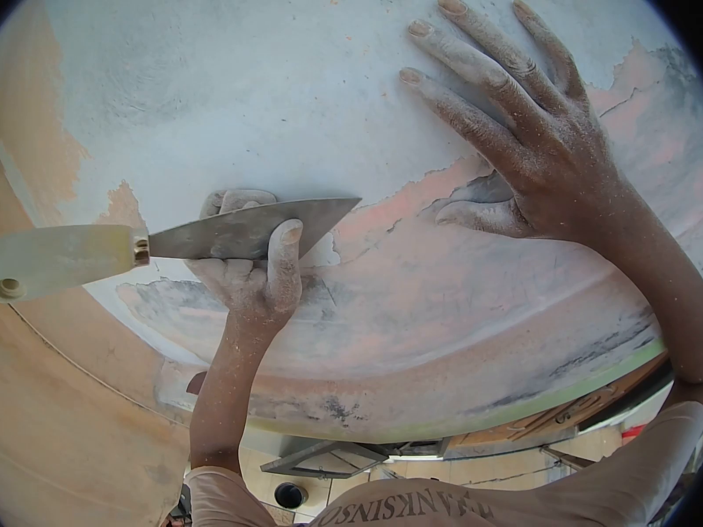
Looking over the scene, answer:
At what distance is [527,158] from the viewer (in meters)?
0.101

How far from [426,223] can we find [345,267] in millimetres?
74

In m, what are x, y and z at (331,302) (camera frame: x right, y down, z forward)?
(-0.019, 0.036, 0.251)

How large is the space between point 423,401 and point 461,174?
0.265 meters

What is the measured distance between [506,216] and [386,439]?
1.017ft

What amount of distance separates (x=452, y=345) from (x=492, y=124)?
10.00 inches

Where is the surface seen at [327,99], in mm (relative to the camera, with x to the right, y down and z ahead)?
(-11, -87, 123)

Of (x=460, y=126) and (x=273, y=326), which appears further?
(x=273, y=326)

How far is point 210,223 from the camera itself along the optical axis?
0.354 feet

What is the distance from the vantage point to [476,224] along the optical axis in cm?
14.7

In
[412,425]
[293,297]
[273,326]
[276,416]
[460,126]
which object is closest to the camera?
[460,126]

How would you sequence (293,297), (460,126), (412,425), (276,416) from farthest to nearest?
(276,416) > (412,425) > (293,297) > (460,126)

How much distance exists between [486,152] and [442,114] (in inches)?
1.09

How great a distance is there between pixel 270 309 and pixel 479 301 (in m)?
0.182

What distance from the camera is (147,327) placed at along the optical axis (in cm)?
40.1

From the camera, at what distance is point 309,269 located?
0.220 meters

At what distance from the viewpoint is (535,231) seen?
0.132 m

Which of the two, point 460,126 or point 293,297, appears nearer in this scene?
point 460,126

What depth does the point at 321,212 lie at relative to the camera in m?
0.156

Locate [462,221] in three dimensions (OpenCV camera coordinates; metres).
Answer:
(0.066, -0.025, 0.150)

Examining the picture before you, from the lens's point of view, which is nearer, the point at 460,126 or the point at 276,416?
the point at 460,126

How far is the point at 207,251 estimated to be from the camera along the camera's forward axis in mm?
126

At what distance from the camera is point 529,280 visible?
0.202m
